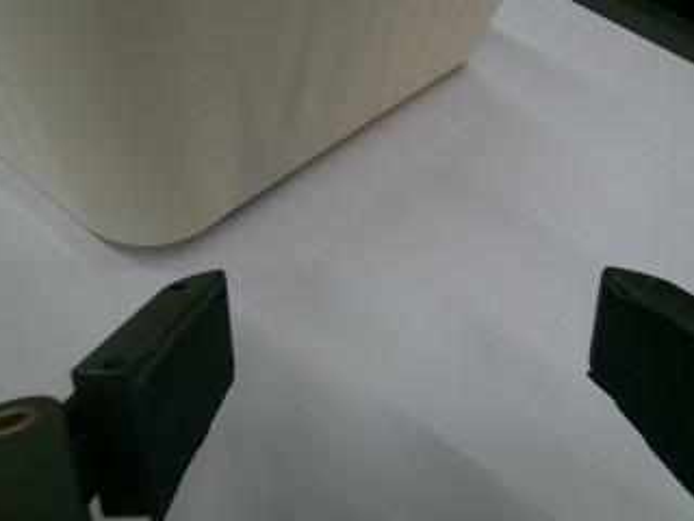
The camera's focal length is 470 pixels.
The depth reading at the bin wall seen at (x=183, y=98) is 10.8 cm.
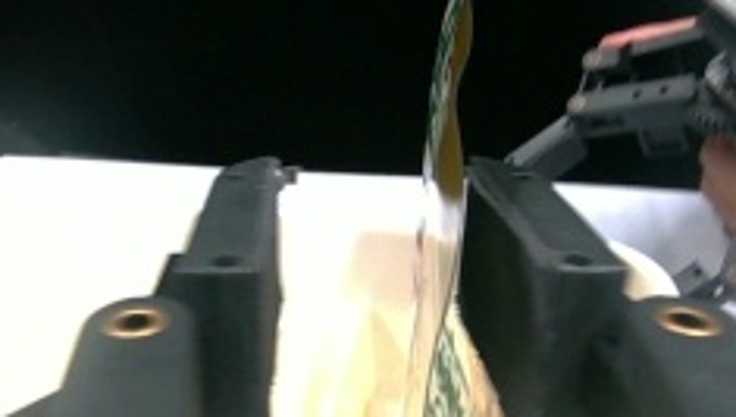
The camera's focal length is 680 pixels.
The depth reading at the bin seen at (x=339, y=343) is 24.4 cm.
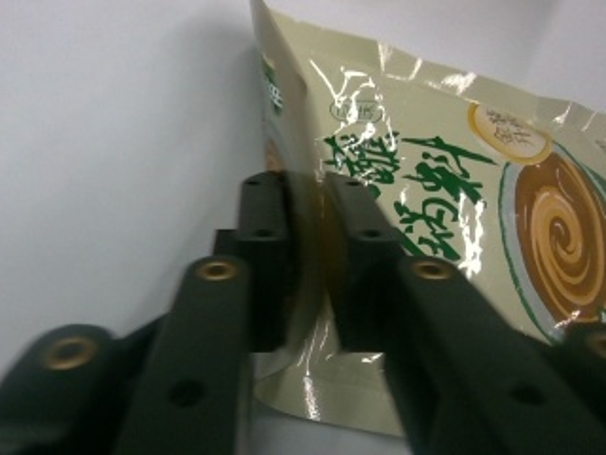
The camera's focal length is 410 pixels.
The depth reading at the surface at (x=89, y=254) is 10.0 cm.
